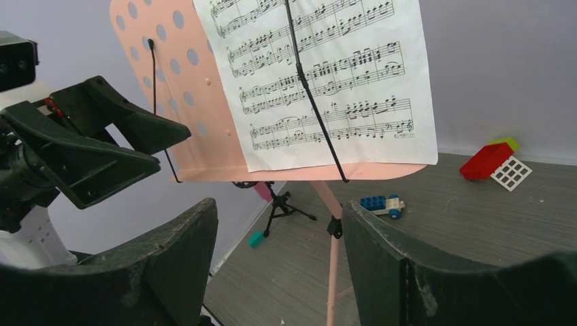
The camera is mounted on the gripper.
Sideways move to line up with the page located at [361, 49], please. Measure in metres.

0.061 meters right.

how far is the page located at [361, 49] in front of gripper along the direction its pointing
Measure in metres.

Approx. 0.128 meters.

Sideways, where's the pink perforated music rack located at [161, 20] compared to the fingertips, in metres?

0.145 meters left, more or less.

By how much should the gripper move forward to bring its tips level with the pink perforated music rack located at [161, 20], in metres?

Estimated 0.280 meters.

